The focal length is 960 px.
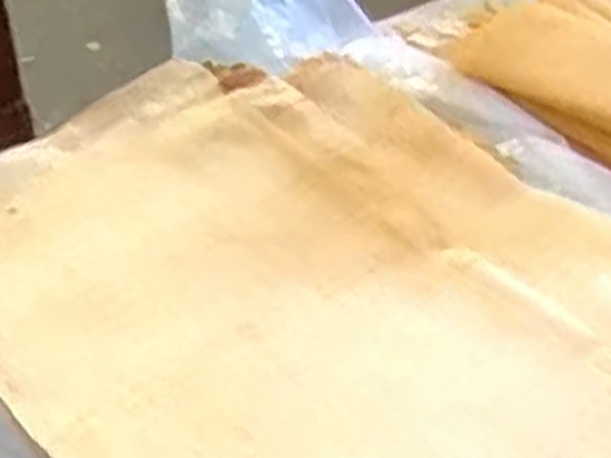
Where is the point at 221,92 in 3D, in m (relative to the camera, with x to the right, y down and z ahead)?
(-0.062, -0.101, 0.725)

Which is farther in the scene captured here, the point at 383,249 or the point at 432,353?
the point at 383,249

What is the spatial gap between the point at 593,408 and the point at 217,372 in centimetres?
21.0

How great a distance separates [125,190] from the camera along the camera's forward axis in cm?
65.8

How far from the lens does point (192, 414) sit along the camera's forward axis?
52.2 centimetres

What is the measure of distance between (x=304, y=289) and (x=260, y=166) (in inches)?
4.46

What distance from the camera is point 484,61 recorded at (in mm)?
762

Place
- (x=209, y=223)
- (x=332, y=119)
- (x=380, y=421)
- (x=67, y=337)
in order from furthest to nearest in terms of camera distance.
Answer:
(x=332, y=119) > (x=209, y=223) > (x=67, y=337) > (x=380, y=421)

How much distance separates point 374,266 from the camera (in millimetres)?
609

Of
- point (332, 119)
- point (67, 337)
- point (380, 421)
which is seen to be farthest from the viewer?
point (332, 119)

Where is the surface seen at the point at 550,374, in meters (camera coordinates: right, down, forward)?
(0.138, 0.082, 0.528)

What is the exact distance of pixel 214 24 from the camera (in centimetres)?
80.6

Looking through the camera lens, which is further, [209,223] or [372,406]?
[209,223]

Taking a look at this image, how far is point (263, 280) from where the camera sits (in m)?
0.60

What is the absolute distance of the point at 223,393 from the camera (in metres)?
0.53

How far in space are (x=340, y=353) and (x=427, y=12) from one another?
1.561ft

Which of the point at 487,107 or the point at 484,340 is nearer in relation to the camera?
the point at 484,340

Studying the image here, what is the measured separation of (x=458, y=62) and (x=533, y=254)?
228 mm

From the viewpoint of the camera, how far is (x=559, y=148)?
0.70 m

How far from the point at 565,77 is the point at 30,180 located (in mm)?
398

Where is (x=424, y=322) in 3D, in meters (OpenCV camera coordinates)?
(0.072, 0.056, 0.571)

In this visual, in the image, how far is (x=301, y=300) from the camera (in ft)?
1.93

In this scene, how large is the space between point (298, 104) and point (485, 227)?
0.18 meters
